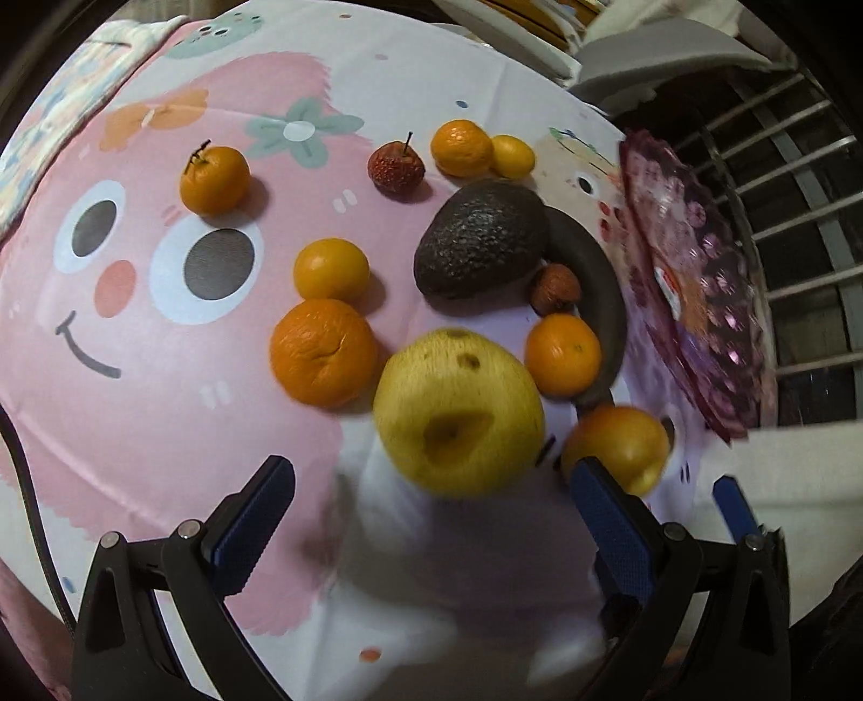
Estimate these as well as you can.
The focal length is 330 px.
Could you estimate how far the cartoon-print cloth seen at (145, 403) is from the camera? A rough figure will do. Spell it out. Twelve centimetres.
check: width of the yellow pear seen at (459, 419) < 3.8 centimetres? Reply YES or NO. NO.
Which is nearer in depth, the dark avocado seen at (486, 237) or the yellow pear seen at (459, 419)? The yellow pear.
